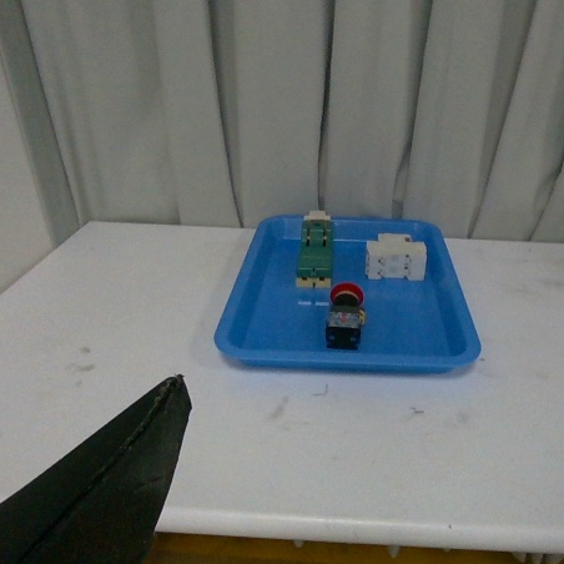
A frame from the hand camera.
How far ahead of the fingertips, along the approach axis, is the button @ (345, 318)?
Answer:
around 342 mm
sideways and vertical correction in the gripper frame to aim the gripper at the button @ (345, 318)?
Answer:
1 mm to the left / 222 mm down
